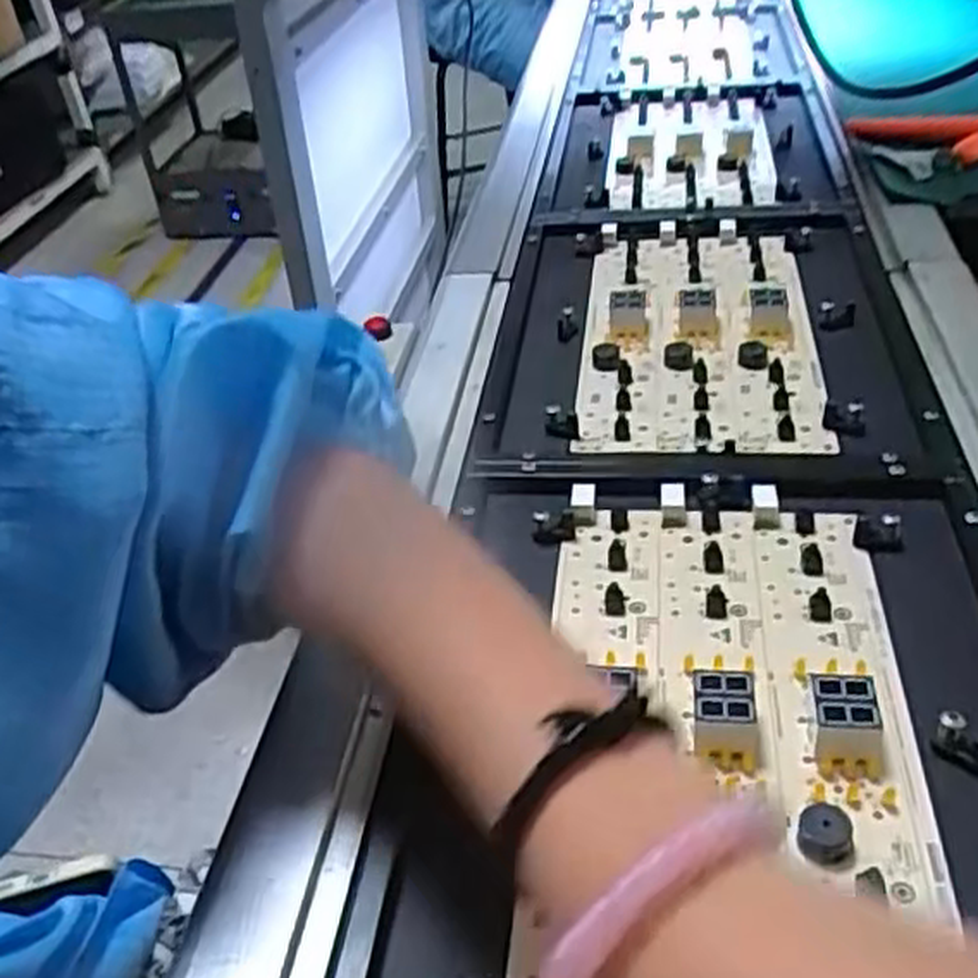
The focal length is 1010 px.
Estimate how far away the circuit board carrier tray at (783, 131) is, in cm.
85.9
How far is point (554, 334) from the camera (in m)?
0.593
